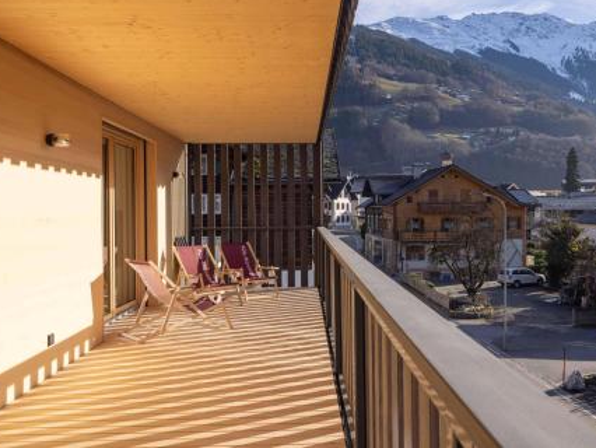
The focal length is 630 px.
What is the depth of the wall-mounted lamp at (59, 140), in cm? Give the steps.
Edge pixels: (44, 139), (70, 141)
Real size ~ 17.6 cm
Size in pixels = sqrt((70 - 44)**2 + (141 - 139)**2) = 26 px
Depth = focal length * real size / size in pixels = 630 * 17.6 / 26 = 426.5 cm
